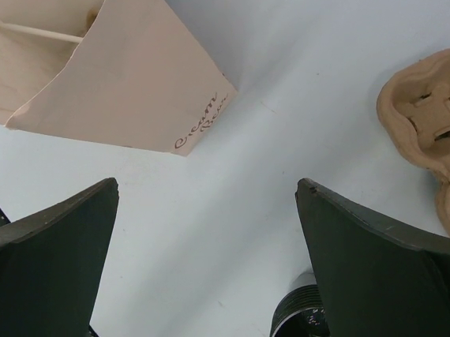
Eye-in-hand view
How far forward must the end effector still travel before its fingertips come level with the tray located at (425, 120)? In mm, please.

145 millimetres

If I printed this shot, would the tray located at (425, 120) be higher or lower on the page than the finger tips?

higher

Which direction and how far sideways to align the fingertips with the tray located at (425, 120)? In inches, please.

9.0 inches right

